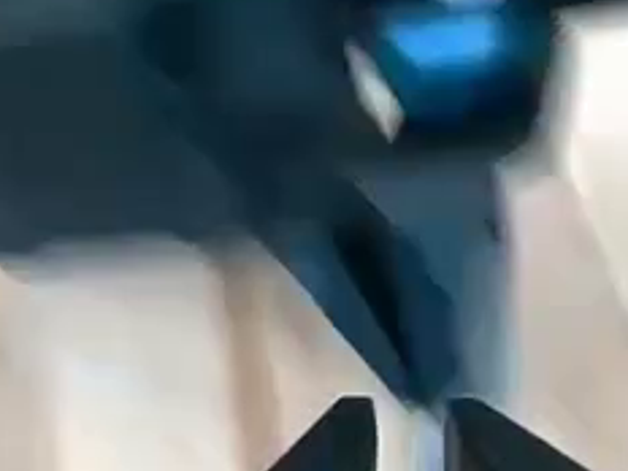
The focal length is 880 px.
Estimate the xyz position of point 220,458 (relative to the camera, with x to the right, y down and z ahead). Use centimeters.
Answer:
(-2.0, 4.7, 18.3)

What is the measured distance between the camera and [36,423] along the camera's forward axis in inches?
7.11

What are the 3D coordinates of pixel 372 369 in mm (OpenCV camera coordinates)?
(13, 29, 188)

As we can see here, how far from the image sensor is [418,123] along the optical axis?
0.446 ft

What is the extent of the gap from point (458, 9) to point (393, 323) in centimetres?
7.0

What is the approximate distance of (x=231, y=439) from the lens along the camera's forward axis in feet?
0.61

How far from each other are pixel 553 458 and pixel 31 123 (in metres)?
0.06

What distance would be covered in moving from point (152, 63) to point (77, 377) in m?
0.12

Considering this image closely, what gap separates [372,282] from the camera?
0.17 metres

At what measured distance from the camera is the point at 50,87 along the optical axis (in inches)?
3.33

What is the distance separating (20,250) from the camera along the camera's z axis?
10.7cm

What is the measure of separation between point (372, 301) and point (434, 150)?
4.4 cm

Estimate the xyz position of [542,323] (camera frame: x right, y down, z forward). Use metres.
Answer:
(0.056, 0.022, 0.213)

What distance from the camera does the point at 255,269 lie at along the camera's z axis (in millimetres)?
208

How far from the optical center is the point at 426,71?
133mm

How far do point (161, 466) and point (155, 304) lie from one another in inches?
1.48

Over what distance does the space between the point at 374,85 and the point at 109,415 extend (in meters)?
0.09

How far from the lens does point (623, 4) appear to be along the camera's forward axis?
0.394 ft
